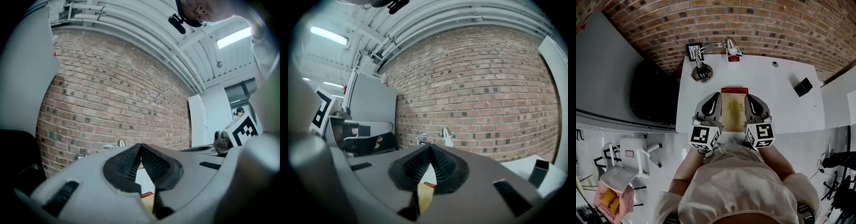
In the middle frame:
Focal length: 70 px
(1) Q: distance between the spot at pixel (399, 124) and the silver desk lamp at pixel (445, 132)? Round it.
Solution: 65cm
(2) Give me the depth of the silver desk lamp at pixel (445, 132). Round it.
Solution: 37cm
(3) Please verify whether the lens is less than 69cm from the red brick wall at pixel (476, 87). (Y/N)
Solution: Y
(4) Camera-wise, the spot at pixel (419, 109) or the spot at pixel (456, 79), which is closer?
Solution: The spot at pixel (456, 79)
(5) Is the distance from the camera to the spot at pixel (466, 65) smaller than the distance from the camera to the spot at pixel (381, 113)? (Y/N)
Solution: Y
